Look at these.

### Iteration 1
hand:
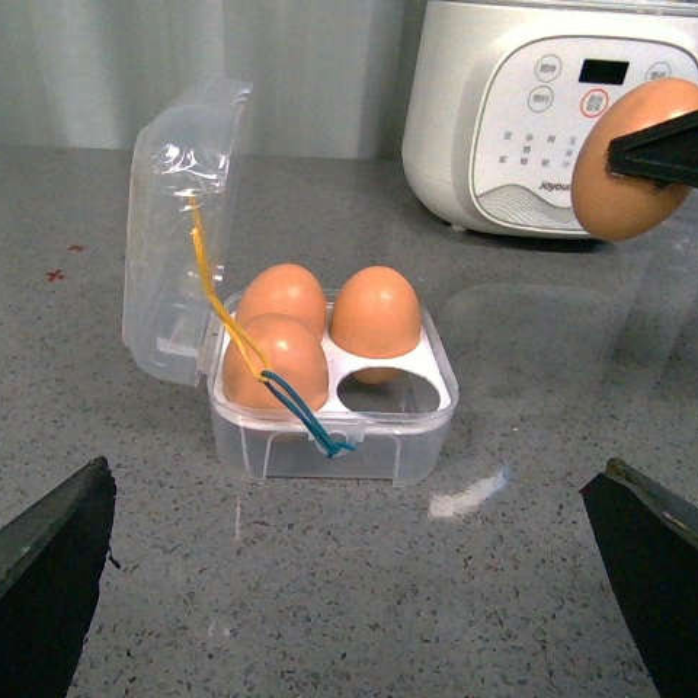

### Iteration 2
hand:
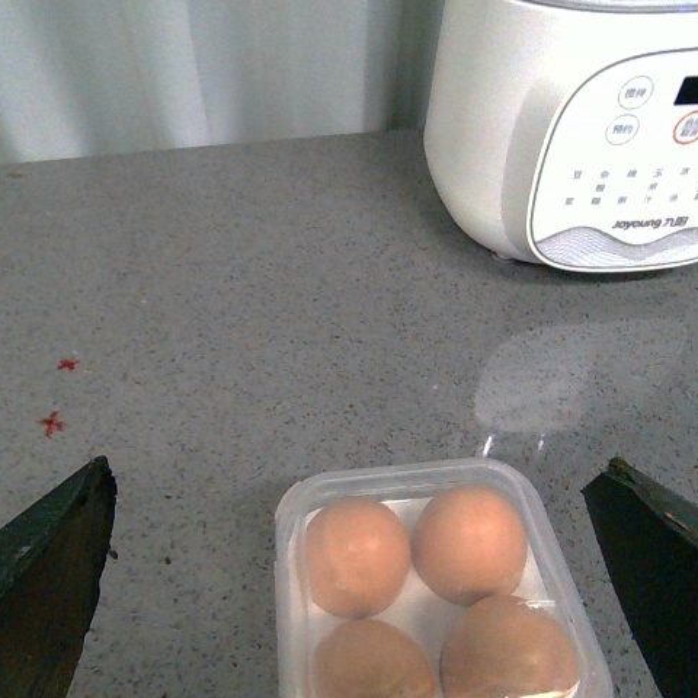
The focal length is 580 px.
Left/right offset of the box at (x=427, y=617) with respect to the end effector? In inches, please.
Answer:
Best guess: 1.5 in to the right.
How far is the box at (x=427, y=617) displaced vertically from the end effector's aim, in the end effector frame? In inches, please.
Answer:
Nudge it 4.6 in down.
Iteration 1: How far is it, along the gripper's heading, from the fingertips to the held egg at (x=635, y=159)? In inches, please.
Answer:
Estimated 5.0 in.
